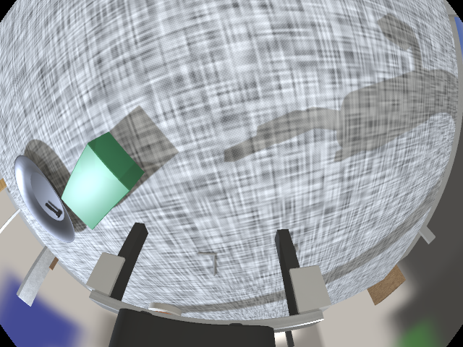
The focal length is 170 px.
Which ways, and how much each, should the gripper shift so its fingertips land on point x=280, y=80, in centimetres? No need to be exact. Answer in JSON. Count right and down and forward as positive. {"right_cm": 5, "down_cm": -10, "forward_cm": 6}
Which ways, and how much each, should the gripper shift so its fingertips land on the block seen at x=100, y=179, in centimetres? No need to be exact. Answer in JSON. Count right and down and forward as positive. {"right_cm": -9, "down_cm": -3, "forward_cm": 2}
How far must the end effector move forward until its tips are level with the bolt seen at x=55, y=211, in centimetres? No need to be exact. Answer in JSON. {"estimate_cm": 4}
